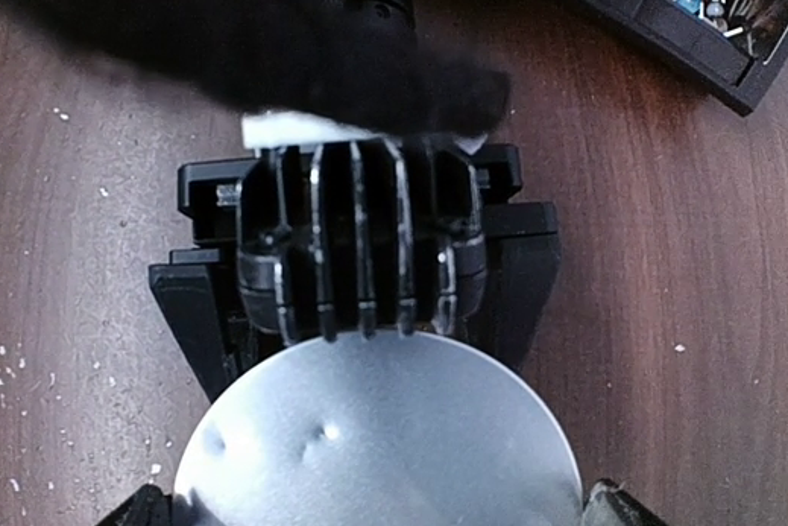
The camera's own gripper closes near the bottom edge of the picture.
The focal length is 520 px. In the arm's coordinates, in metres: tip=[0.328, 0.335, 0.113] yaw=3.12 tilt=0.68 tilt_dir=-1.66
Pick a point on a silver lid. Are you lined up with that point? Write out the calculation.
Silver lid: at (389, 473)
Spot straight below the gripper: (377, 518)
Offset right in the image ≈ 0.002 m
Offset up in the image ≈ 0.010 m
Image right, in the arm's axes = (cos(yaw), sin(yaw)) = (cos(3.12), sin(3.12)) = (-1.000, 0.022)
Image up, in the arm's axes = (-sin(yaw), cos(yaw)) = (-0.022, -1.000)
Move = offset right * image right + offset up * image up = 0.002 * (-1.000, 0.022) + 0.010 * (-0.022, -1.000) = (-0.002, -0.010) m
Goal = tip + move = (0.328, 0.335) + (-0.002, -0.010) = (0.326, 0.325) m
Length of the move = sqrt((-0.002)^2 + (-0.010)^2) = 0.010 m
Lined up (within 0.02 m)? 0.010 < 0.02, so yes
